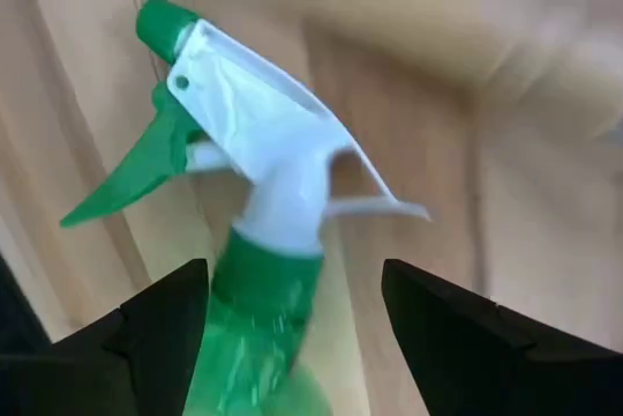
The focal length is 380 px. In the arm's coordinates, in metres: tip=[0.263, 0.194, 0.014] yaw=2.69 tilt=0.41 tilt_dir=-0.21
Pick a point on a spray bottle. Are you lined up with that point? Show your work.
Spray bottle: at (260, 277)
Spot straight below the gripper: (303, 271)
Error right in the image ~ -0.010 m
Error up in the image ~ 0.000 m
Image right, in the arm's axes = (cos(yaw), sin(yaw)) = (cos(2.69), sin(2.69)) = (-0.900, 0.436)
Image up, in the arm's axes = (-sin(yaw), cos(yaw)) = (-0.436, -0.900)
Move = error right * image right + error up * image up = -0.010 * (-0.900, 0.436) + 0.000 * (-0.436, -0.900) = (0.009, -0.004) m
Target = tip + move = (0.263, 0.194) + (0.009, -0.004) = (0.272, 0.190) m
Length of the move = sqrt(0.009**2 + (-0.004)**2) = 0.010 m
Lined up (within 0.02 m)? 0.010 < 0.02, so yes
